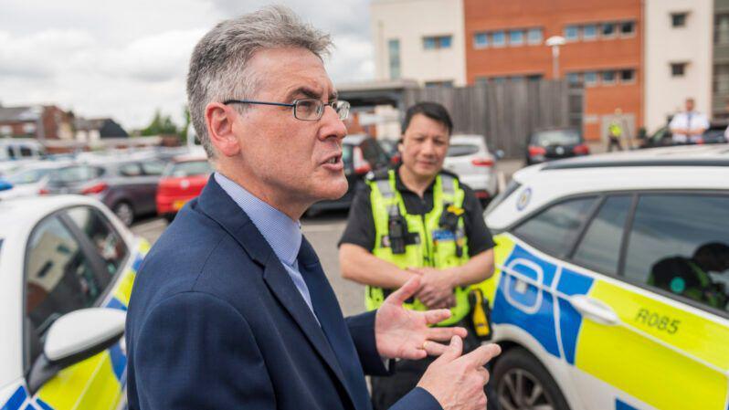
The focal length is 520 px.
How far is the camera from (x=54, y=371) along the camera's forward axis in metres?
1.68

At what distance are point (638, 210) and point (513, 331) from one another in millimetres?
829

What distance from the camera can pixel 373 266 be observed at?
228 cm

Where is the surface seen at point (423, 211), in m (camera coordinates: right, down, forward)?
(0.27, 0.03, 2.40)

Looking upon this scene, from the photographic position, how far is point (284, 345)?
3.31 feet

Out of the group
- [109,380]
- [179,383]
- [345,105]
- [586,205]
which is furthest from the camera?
[586,205]

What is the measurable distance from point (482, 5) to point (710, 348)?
39156mm

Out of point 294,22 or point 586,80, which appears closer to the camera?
point 294,22

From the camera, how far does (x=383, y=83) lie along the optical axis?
1983 centimetres

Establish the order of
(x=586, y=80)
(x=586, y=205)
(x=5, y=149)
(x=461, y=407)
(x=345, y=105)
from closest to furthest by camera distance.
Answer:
(x=461, y=407) → (x=345, y=105) → (x=586, y=205) → (x=5, y=149) → (x=586, y=80)

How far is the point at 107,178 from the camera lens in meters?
11.5

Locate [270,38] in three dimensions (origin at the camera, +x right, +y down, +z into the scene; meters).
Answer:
(-0.21, -0.38, 1.17)

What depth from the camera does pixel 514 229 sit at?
2.82 meters

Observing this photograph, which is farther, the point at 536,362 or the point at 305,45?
the point at 536,362

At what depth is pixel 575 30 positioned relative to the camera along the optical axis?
3684cm

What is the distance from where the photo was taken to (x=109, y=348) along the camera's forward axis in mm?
2043

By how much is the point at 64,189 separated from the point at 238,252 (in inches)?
449

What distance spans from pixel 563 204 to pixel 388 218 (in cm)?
90

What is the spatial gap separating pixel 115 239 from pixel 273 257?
2.43 meters

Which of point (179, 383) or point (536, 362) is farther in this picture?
point (536, 362)

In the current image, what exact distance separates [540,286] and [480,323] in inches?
15.0

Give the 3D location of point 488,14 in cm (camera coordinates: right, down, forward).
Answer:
(890, -1373, 3725)

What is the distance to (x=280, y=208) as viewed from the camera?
1236mm
